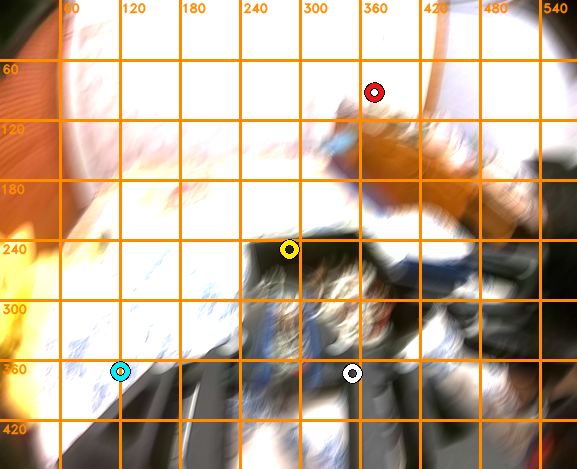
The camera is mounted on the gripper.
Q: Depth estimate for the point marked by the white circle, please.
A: 62 mm
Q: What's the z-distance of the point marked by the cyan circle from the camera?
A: 134 mm
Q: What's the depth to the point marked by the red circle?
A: 1705 mm
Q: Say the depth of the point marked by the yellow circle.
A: 218 mm
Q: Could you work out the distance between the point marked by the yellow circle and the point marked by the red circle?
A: 2302 mm
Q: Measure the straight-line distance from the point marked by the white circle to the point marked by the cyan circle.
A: 201 mm
